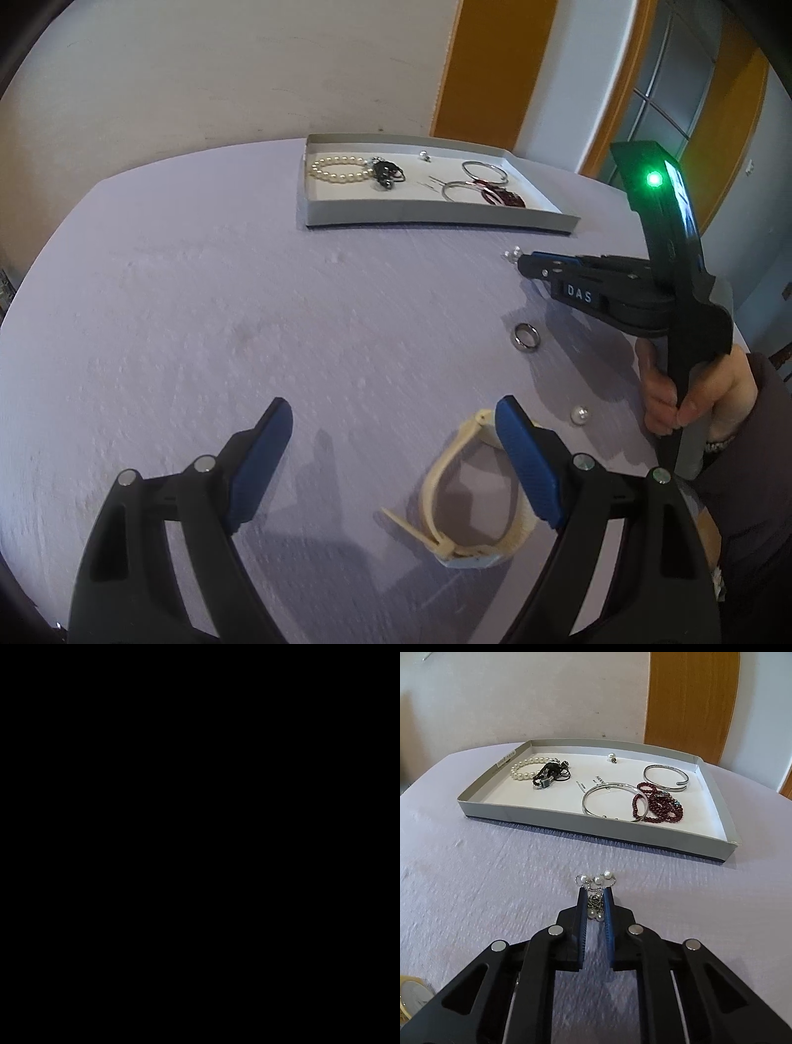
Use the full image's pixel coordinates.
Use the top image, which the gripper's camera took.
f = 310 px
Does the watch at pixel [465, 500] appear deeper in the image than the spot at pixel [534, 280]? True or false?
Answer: false
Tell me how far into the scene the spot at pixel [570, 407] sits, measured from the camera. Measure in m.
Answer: Roughly 0.169 m from the viewpoint.
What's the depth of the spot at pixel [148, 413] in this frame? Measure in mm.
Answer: The depth is 125 mm.
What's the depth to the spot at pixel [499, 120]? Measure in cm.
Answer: It's roughly 41.5 cm from the lens.
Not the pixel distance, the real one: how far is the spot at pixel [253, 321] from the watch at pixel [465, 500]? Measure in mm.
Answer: The distance is about 159 mm.
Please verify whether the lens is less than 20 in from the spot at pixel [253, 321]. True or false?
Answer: true
